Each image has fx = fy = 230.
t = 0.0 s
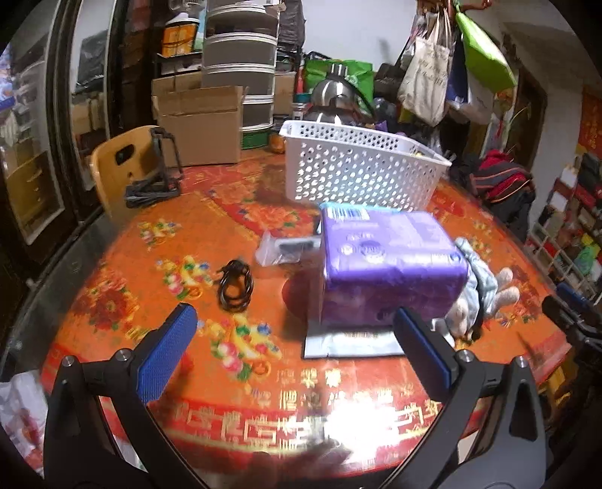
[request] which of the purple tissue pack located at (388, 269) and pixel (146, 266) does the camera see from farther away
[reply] pixel (146, 266)
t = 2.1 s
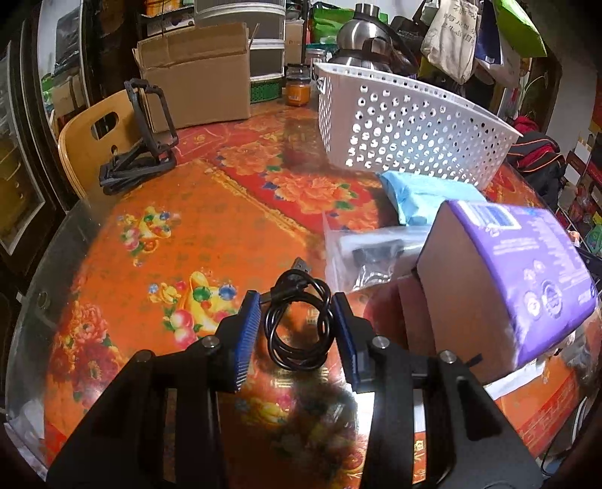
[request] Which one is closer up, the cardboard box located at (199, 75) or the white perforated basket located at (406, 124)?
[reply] white perforated basket
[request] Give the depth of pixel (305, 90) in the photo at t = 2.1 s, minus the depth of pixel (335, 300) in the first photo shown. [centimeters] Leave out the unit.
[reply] 30.4
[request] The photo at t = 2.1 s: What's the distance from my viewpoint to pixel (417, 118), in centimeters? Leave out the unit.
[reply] 19.8
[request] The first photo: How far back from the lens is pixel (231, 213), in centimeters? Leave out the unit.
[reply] 36.7
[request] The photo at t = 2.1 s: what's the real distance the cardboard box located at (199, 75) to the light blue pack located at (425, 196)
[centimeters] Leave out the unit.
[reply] 41.0
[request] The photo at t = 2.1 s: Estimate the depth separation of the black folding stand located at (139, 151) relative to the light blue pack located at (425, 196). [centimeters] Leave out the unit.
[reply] 5.4
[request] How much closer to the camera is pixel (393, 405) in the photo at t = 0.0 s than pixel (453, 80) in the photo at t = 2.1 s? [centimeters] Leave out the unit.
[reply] 50.2
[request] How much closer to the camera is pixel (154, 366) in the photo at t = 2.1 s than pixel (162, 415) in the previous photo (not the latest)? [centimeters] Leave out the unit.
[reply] 6.1
